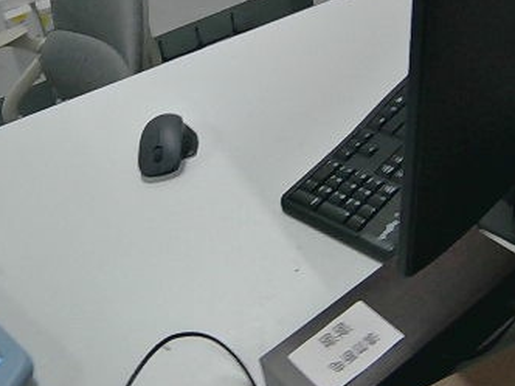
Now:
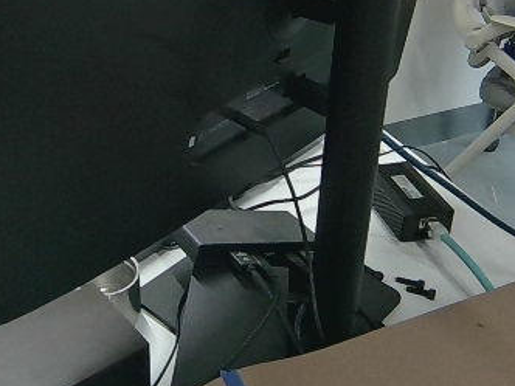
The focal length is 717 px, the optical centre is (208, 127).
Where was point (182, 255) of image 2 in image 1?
hidden
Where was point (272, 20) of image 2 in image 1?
out of view
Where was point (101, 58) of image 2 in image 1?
[514, 37]
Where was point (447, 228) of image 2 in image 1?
out of view
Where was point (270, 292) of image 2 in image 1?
out of view
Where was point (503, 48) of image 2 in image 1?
out of view
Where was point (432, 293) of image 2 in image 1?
out of view
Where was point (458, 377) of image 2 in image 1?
out of view
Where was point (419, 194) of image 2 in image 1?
out of view
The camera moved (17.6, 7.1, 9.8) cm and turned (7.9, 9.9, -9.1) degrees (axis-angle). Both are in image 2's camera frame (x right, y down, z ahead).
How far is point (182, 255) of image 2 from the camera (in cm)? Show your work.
In image 1: hidden, so can't triangulate
Depth ≈ 70.0 cm
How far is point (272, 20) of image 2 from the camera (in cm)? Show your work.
In image 1: out of view, so can't triangulate
Depth ≈ 49.7 cm
